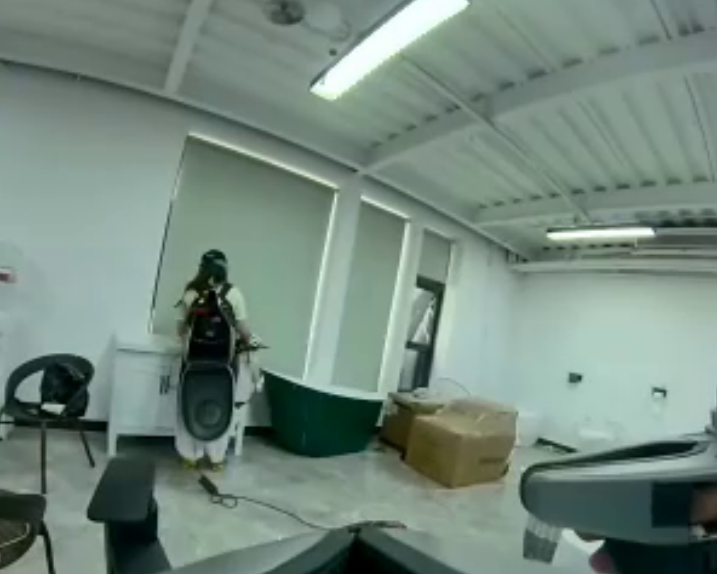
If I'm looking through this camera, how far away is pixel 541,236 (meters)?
approximately 4.67 metres
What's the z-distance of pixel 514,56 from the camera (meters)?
approximately 2.04 metres
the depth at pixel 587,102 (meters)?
approximately 2.23 metres
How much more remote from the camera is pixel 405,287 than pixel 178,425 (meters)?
approximately 2.14 metres
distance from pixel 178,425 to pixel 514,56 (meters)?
approximately 3.13 metres
